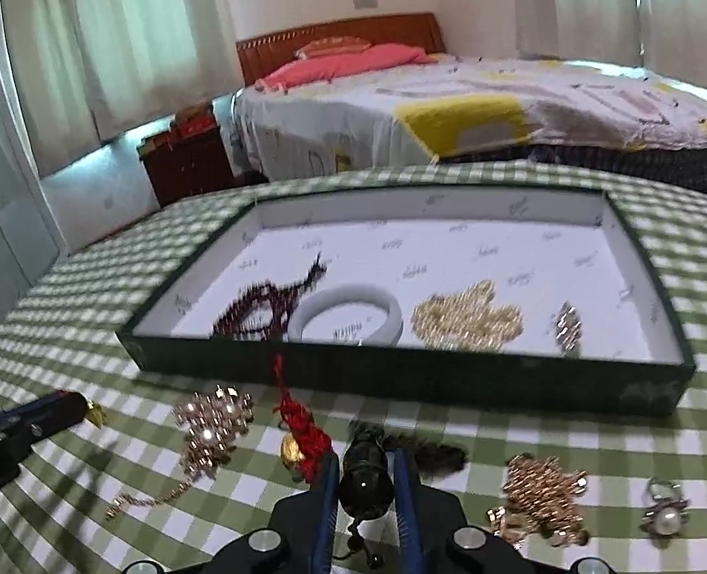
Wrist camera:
Pixel (98, 561) further away than pixel (436, 193)? Answer yes or no.
=> no
Identify whichever of the gold coin near (304, 431) and pixel (555, 103) lies farther from the camera.
=> pixel (555, 103)
How far does pixel (279, 117) sit from the gold coin near (304, 431) in inches?
=> 47.2 inches
Please tell me whether pixel (279, 117) or pixel (380, 394) is farther from the camera.
=> pixel (279, 117)
From this vantage point, how far off is pixel (493, 69) in inches?
=> 48.6 inches
Pixel (673, 165) is less than 13 inches from camera, true? Answer yes or no.
=> no
Measure how far pixel (555, 103) and pixel (380, 394) are from each other. (Unit: inches)
=> 25.7 inches
